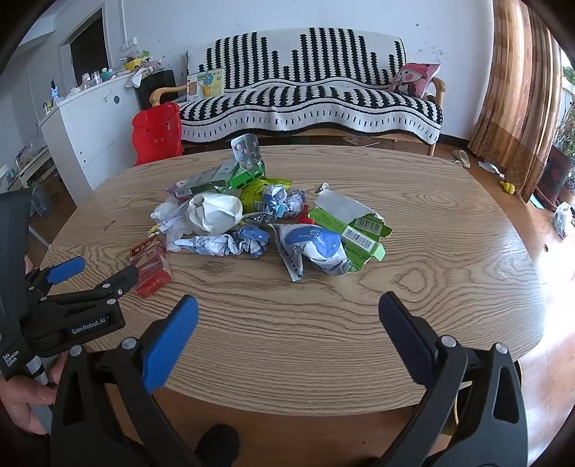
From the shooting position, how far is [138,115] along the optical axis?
0.856m

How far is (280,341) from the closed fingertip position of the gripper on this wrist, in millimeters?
107

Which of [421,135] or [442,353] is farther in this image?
[421,135]

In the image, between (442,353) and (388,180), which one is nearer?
(442,353)

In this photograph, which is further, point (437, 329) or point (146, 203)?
point (146, 203)

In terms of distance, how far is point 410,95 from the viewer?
35.40 inches

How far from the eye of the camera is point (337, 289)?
0.245m

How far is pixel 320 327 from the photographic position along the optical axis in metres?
0.215

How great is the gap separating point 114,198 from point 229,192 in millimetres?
411

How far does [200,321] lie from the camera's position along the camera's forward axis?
22.6 cm

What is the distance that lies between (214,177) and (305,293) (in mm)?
200

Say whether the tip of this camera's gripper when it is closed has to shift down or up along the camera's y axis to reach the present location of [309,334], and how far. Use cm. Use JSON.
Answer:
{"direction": "down", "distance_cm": 6.6}

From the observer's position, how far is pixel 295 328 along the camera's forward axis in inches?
8.53

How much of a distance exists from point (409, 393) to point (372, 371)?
5.0 cm

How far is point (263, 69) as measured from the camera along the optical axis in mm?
1174

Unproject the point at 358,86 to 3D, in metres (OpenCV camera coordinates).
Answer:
(0.470, -1.000, 1.168)

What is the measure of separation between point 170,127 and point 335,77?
3.529ft

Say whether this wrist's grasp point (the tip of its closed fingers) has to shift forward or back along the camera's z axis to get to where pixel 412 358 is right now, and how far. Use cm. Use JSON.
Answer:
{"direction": "back", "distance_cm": 6.2}

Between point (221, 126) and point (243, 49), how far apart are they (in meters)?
0.762

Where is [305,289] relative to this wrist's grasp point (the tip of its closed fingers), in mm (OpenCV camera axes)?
(18, 26, 121)

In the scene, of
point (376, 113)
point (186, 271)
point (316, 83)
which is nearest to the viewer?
point (186, 271)

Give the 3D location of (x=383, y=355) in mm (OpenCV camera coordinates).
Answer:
(96, 122, 185)

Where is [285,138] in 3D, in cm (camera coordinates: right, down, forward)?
(-1.5, -49.3, 104.7)

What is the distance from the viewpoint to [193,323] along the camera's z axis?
0.098m

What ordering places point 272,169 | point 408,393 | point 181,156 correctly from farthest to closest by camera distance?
point 181,156
point 272,169
point 408,393

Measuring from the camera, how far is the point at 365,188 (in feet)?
1.243

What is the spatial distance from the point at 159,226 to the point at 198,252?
0.343ft
